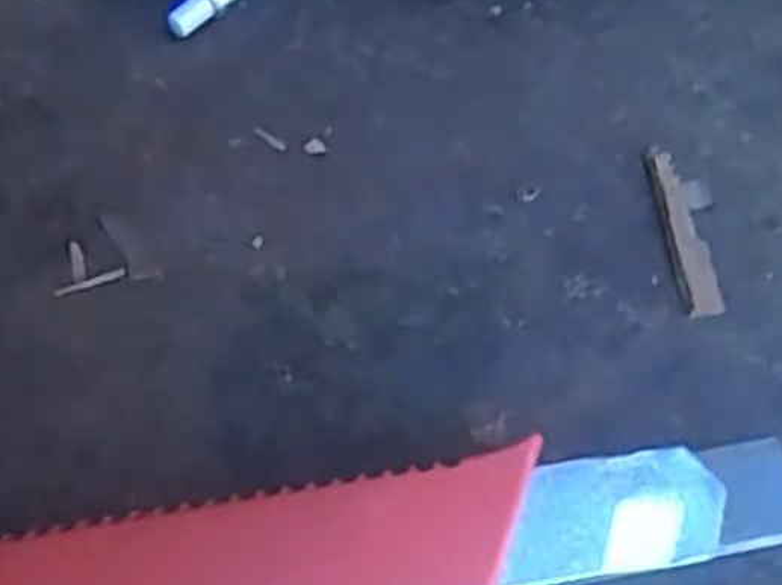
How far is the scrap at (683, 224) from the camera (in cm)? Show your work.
Edge pixels: (666, 152), (710, 318)
Real span ≈ 3.4 cm
Span in pixels = √((710 - 666)² + (318 - 152)²) = 172 px
Focal length ≈ 1090 px
Distance from the camera = focal length · real span / span in pixels = 1090 · 3.4 / 172 = 21.5 cm
